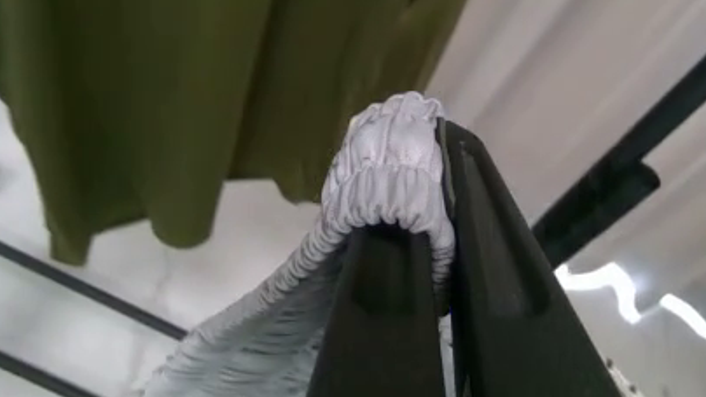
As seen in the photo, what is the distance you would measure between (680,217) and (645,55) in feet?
1.30

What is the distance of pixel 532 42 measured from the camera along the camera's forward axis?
101.2cm

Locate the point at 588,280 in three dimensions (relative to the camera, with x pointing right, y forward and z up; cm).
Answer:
(56.5, 135.9, -19.6)

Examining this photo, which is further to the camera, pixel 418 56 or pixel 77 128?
pixel 418 56

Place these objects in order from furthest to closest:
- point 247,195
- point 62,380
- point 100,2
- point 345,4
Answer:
point 247,195 → point 62,380 → point 345,4 → point 100,2

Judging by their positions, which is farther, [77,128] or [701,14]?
[701,14]

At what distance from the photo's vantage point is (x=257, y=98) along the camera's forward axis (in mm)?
538

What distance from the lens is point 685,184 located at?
112.0cm

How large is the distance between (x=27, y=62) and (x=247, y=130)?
0.713ft

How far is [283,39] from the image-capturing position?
488 mm

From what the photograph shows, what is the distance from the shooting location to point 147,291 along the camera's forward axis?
0.98m

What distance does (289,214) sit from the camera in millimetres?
1168

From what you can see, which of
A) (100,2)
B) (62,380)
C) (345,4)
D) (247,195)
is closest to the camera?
(100,2)

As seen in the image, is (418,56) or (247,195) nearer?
(418,56)

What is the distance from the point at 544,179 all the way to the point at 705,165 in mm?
314

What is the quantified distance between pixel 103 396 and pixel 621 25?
103.1 centimetres

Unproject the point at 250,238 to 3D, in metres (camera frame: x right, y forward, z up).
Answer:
(-0.194, 1.103, -0.074)

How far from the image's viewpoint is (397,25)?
1.673 feet

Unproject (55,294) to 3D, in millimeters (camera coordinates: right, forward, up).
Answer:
(-466, 921, -149)

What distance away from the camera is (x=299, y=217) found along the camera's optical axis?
3.879 ft

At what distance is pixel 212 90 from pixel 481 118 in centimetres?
79.2

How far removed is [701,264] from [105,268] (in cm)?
121.1

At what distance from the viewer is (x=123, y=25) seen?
0.40 m
